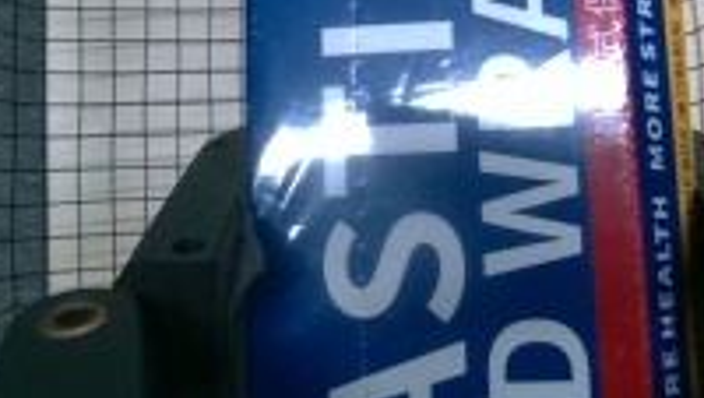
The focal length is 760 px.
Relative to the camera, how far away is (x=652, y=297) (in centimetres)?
7.9

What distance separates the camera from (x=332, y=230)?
8.2 cm

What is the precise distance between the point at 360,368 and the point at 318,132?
25 mm

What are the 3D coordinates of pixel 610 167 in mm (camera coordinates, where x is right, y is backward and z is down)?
(27, -80, -3)

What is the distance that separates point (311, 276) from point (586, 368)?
3.0 cm

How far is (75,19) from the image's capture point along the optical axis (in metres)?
0.329

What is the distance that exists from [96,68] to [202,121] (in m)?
0.051

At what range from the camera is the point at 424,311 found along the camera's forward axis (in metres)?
0.081

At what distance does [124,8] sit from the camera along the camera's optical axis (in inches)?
13.03

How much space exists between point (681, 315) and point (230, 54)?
28.3 centimetres

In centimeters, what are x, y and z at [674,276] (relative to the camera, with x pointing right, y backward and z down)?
(3.3, -7.8, 0.8)

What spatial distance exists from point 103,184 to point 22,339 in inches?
10.96

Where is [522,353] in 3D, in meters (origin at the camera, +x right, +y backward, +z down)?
(0.018, -0.079, 0.016)

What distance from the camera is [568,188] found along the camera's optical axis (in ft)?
0.262

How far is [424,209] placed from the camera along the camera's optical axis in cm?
8.1

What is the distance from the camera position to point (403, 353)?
3.18 inches

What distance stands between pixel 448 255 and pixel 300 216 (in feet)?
0.053

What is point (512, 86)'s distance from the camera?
81mm
